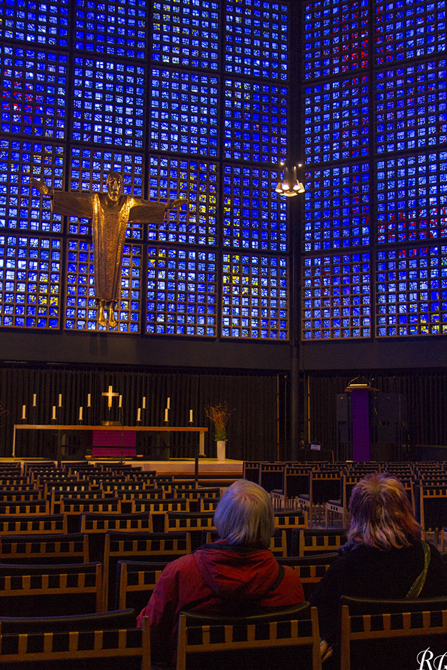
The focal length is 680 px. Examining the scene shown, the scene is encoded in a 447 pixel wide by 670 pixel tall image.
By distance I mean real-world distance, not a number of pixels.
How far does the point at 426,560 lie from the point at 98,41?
22803 millimetres

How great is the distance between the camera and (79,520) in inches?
220

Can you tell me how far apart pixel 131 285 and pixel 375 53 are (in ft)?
38.2

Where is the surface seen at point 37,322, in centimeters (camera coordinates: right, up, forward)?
(-573, 40, 2104)

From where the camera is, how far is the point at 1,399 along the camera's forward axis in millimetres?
21514

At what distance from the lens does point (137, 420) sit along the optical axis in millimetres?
19367

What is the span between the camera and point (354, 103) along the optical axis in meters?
23.7

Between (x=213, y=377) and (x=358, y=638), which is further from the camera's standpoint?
(x=213, y=377)

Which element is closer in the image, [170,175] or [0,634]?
[0,634]

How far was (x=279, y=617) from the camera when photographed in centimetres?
243

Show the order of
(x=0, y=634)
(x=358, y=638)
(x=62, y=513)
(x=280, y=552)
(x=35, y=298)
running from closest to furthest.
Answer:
(x=0, y=634) < (x=358, y=638) < (x=280, y=552) < (x=62, y=513) < (x=35, y=298)

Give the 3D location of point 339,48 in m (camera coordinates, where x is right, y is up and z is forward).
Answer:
(4.13, 10.16, 24.09)

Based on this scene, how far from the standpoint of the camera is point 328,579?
10.2 ft

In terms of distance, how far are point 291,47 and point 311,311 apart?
962 cm

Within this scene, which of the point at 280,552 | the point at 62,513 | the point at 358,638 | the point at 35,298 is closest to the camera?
the point at 358,638

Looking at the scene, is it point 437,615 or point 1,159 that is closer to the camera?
point 437,615

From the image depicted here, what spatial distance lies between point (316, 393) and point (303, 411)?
0.78m

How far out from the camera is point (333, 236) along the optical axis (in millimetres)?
23405

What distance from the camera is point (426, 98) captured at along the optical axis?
22709 millimetres

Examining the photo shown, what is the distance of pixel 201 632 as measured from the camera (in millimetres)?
2338

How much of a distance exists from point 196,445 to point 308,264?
10.9m

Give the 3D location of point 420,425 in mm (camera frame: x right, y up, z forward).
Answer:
(6633, -3041, 22916)

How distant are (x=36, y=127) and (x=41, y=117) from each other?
15.0 inches
